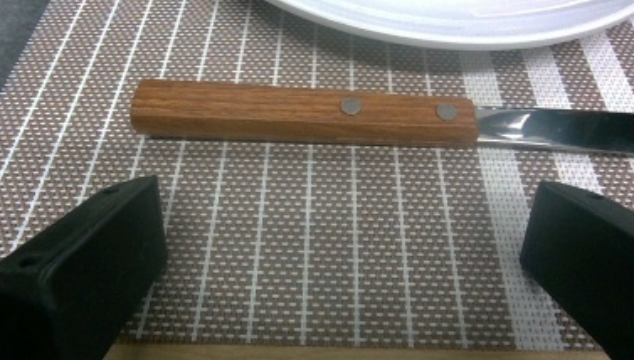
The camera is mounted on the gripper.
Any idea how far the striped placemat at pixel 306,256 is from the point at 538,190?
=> 5.7 cm.
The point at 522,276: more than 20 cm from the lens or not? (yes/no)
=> No.
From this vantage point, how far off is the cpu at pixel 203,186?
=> No cpu in this image.
